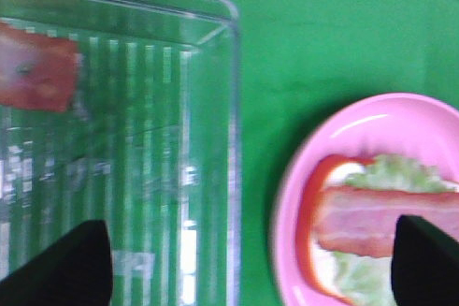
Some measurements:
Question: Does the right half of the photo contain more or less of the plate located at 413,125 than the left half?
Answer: more

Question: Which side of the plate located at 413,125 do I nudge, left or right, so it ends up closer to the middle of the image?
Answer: right

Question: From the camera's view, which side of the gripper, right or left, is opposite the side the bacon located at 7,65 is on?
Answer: right

